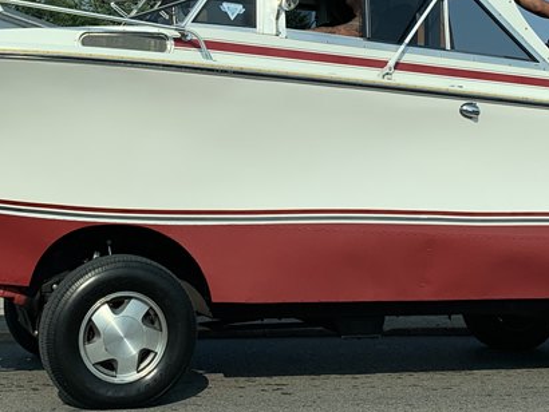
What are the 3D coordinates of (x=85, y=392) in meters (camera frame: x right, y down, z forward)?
(-1.00, 0.97, 5.83)

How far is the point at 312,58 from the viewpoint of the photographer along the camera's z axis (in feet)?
20.1

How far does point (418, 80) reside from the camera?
20.5ft

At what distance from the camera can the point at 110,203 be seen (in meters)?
5.77

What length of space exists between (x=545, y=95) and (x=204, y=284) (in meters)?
2.38

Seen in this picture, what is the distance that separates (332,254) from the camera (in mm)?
6247

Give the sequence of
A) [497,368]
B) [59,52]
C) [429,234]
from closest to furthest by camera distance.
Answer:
[59,52] < [429,234] < [497,368]

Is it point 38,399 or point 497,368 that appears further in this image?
point 497,368

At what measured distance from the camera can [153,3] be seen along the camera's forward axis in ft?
23.9

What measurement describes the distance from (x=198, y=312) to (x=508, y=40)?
101 inches

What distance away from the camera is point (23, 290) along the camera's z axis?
598 cm

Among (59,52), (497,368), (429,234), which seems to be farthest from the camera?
(497,368)

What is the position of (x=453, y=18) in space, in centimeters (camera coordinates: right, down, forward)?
(111, -117, 664)

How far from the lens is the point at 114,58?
546cm

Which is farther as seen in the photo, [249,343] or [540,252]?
[249,343]

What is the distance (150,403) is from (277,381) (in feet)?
4.24

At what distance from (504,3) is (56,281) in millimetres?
3318

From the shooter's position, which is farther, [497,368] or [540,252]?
[497,368]

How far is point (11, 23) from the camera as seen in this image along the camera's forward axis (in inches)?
260

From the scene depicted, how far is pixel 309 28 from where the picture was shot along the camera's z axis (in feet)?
21.4

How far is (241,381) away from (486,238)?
5.96 ft

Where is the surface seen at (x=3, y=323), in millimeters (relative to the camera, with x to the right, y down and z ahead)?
(-2240, 957, 9095)

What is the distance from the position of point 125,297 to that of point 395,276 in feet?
5.30
